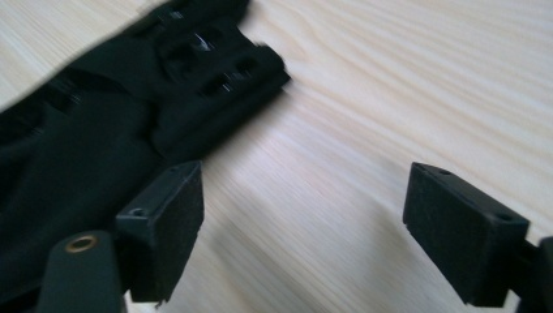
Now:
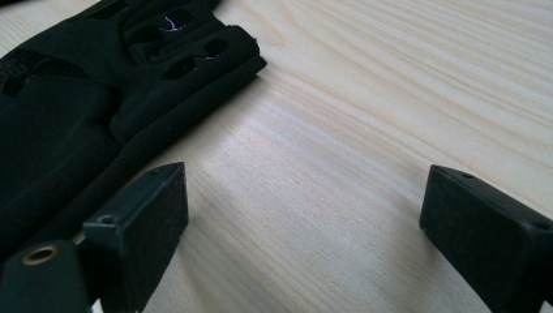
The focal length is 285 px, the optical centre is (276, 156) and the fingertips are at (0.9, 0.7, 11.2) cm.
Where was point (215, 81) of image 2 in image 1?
[245, 97]
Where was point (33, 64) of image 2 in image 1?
[79, 81]
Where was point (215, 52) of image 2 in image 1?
[244, 69]
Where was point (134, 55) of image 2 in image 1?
[170, 72]
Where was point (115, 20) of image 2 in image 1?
[151, 39]
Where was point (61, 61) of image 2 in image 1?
[105, 78]
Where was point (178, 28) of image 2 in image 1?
[209, 46]
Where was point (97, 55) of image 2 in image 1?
[136, 72]
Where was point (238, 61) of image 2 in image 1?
[265, 77]
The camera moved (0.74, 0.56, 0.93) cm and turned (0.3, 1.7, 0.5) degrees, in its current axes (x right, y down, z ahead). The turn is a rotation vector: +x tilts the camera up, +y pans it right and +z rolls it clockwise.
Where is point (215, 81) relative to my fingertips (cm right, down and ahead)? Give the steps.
Same point in image 1: (245, 97)
Lens distortion: small
With the camera's turn undone = (245, 97) rotated by (-0.3, -1.7, -0.5) degrees = (236, 99)
Disparity in x = 236 - 215 = 21 px
Pixels from centre = 236 - 276 = -40 px
Depth = (focal length * move right - pixels from centre * move ahead) / disparity = (285 * 0.74 - (-40) * 0.93) / 21 = (210.9 - (-37.2)) / 21 = 248.1 / 21 = 11.8 cm
Right of the camera = (x - centre x) * depth / focal length = (215 - 276) * 11.8 / 285 = -2.5 cm
Down from the camera = (y - centre y) * depth / focal length = (81 - 156) * 11.8 / 285 = -3.1 cm
Offset = (right, down, depth) - fingertips = (-2.5, -3.1, 11.8) - (0.9, 0.7, 11.2) = (-3.4, -3.8, 0.6) cm
Is that point where the fingertips would close? no
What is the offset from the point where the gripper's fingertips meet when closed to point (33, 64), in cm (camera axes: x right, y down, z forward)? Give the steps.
Same point in image 1: (79, 81)
Lens distortion: small
With the camera's turn undone = (79, 81) rotated by (-0.3, -1.7, -0.5) degrees = (66, 83)
Disparity in x = 66 - 33 = 33 px
Pixels from centre = 66 - 276 = -210 px
Depth = (focal length * move right - pixels from centre * move ahead) / disparity = (285 * 0.74 - (-210) * 0.93) / 33 = (210.9 - (-195.3)) / 33 = 406.2 / 33 = 12.3 cm
Right of the camera = (x - centre x) * depth / focal length = (33 - 276) * 12.3 / 285 = -10.5 cm
Down from the camera = (y - centre y) * depth / focal length = (64 - 156) * 12.3 / 285 = -4.0 cm
Offset = (right, down, depth) - fingertips = (-10.5, -4.0, 12.3) - (0.9, 0.7, 11.2) = (-11.4, -4.7, 1.1) cm
Is that point where the fingertips would close? no
